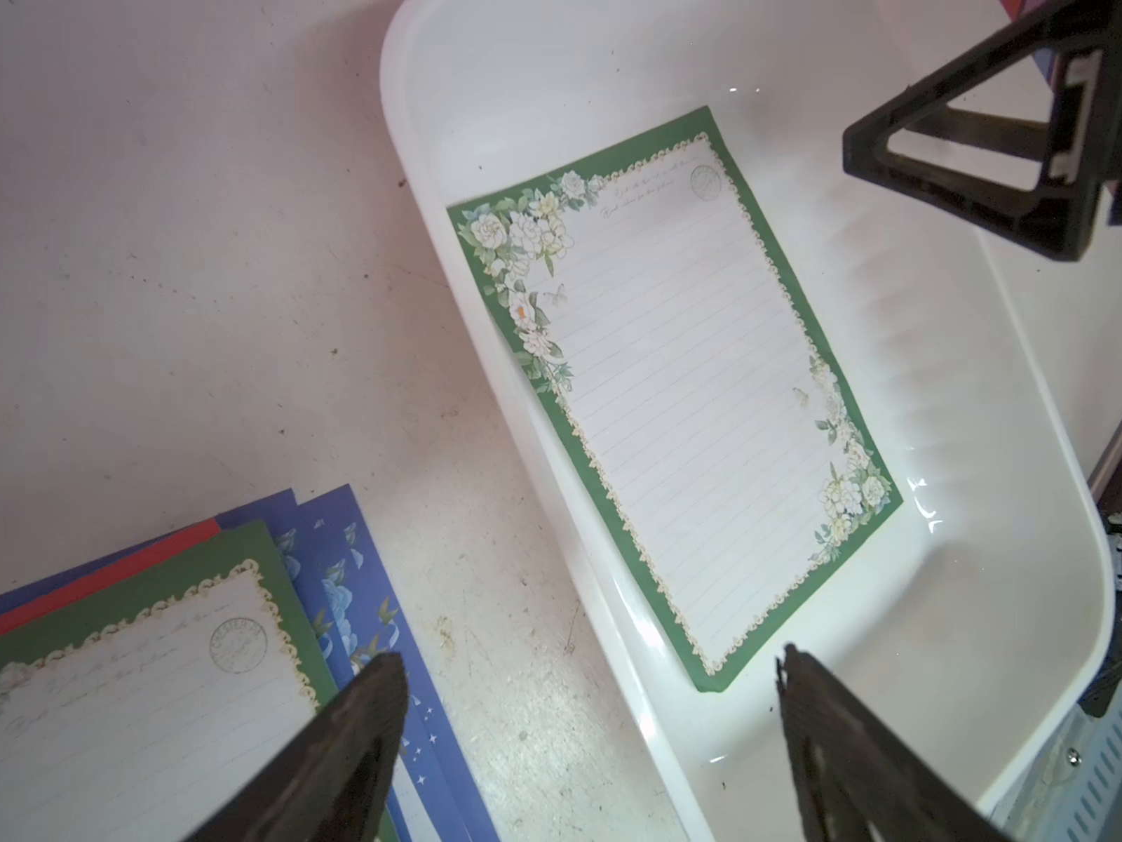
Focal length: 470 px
Prompt: What's the span of the green-bordered stationery paper sheet at (x=644, y=296) along its longest direction?
Response: Around 24.8 centimeters

